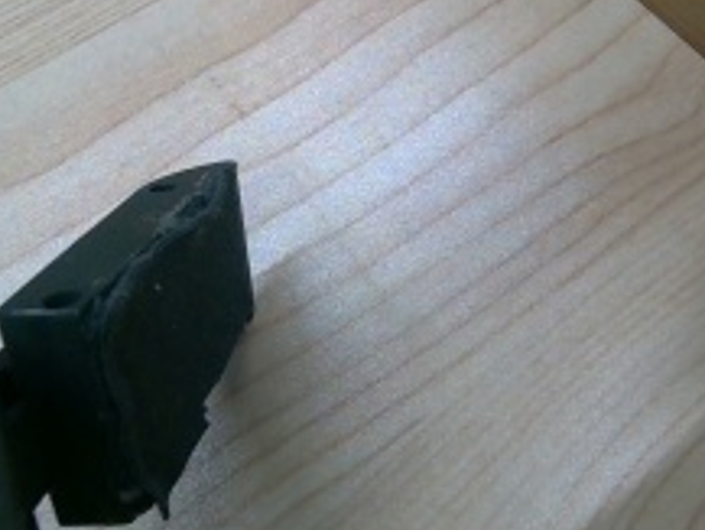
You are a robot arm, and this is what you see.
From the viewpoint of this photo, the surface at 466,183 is 4.2 inches away.
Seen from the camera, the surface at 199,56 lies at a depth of 4.8 inches.
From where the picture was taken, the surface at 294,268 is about 4.2 inches away.
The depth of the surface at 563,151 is 4.2 inches.
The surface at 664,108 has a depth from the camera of 4.2 inches.
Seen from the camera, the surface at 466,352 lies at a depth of 3.9 inches.
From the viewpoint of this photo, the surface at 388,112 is 4.5 inches away.
